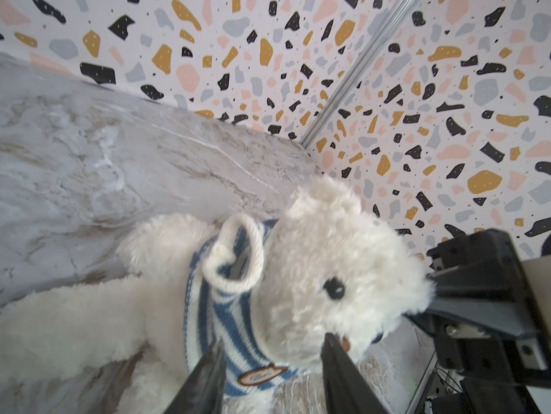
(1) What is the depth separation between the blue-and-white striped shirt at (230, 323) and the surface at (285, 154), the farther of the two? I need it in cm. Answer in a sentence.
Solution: In this image, the surface at (285, 154) is behind the blue-and-white striped shirt at (230, 323) by roughly 59.7 cm.
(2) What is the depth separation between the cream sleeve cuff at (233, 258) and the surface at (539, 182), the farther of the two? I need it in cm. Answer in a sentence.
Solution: In this image, the surface at (539, 182) is behind the cream sleeve cuff at (233, 258) by roughly 39.4 cm.
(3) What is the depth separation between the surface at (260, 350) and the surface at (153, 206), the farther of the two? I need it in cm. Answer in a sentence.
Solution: In this image, the surface at (153, 206) is behind the surface at (260, 350) by roughly 19.6 cm.
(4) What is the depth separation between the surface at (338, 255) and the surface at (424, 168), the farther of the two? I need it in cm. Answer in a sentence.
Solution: In this image, the surface at (424, 168) is behind the surface at (338, 255) by roughly 55.8 cm.
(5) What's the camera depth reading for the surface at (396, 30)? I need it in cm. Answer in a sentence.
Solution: In this image, the depth of the surface at (396, 30) is roughly 73.9 cm.
